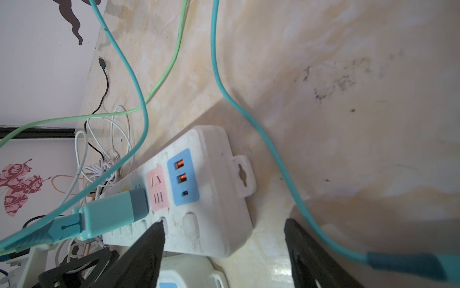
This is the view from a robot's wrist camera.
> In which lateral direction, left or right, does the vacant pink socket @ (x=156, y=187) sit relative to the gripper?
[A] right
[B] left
B
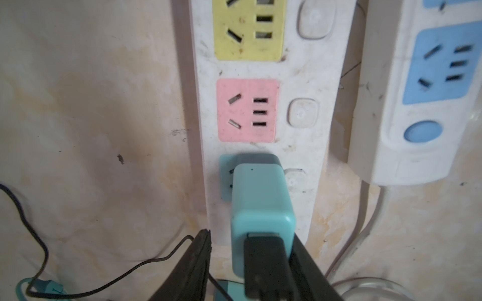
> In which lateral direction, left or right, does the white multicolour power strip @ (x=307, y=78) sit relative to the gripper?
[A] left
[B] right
B
